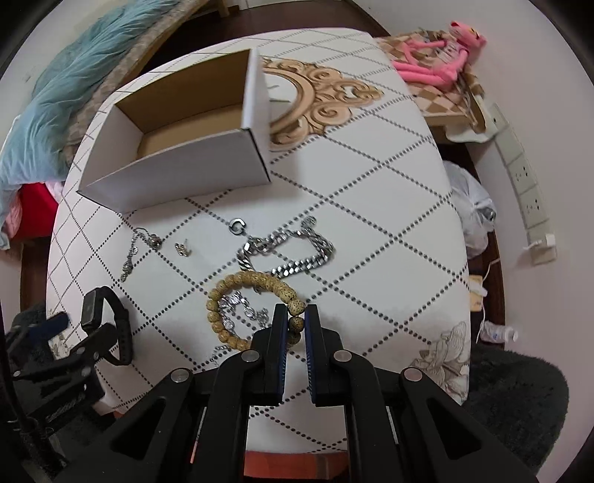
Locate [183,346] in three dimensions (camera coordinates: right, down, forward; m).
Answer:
(-0.094, 0.079, 0.165)

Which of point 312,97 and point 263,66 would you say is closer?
point 312,97

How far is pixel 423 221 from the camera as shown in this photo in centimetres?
16.6

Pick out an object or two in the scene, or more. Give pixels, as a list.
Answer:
- bead bracelet (238, 294)

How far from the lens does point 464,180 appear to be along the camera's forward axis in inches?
18.44

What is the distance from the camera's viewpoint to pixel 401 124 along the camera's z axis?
0.617 feet

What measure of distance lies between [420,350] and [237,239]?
17.0cm

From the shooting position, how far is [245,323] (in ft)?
0.54

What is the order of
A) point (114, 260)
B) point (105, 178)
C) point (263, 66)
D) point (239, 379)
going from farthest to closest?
point (263, 66) → point (114, 260) → point (105, 178) → point (239, 379)

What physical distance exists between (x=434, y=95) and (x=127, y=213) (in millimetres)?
749

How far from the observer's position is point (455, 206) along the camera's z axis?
0.17m

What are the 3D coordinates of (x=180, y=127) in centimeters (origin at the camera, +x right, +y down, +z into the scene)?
(-13.4, -14.5, 21.4)

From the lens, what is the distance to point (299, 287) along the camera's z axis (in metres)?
0.17

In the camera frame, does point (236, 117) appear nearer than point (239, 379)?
No

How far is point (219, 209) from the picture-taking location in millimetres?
186

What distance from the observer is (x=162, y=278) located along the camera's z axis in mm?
179

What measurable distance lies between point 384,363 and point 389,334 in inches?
0.92

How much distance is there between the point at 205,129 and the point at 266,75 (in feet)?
0.36
